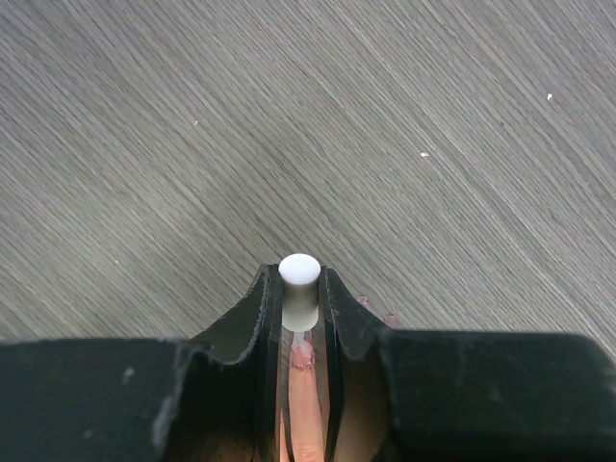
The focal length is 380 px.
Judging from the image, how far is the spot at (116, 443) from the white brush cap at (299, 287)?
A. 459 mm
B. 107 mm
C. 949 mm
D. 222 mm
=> B
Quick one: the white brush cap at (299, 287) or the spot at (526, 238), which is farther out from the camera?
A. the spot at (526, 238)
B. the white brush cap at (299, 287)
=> A
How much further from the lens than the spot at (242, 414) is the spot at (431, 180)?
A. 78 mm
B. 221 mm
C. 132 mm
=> C
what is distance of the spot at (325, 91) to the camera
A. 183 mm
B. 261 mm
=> A
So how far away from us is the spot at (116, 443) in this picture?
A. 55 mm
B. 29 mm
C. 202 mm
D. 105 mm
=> B
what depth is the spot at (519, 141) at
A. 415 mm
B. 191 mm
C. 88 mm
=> B
